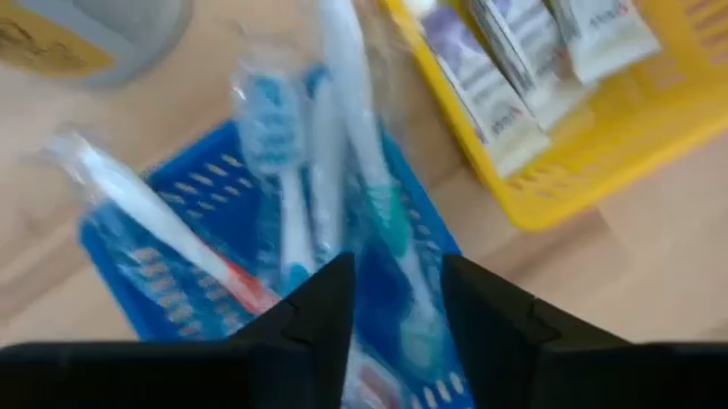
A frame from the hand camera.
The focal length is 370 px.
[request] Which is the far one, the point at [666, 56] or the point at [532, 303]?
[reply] Of the point at [666, 56] and the point at [532, 303], the more distant from the viewpoint is the point at [666, 56].
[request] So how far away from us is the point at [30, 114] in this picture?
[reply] Looking through the camera, the point at [30, 114] is about 18.6 centimeters away.
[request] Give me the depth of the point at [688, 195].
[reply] In this image, the depth of the point at [688, 195] is roughly 17.8 centimeters.
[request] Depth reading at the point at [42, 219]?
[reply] The point at [42, 219] appears at a camera distance of 18.8 centimeters.
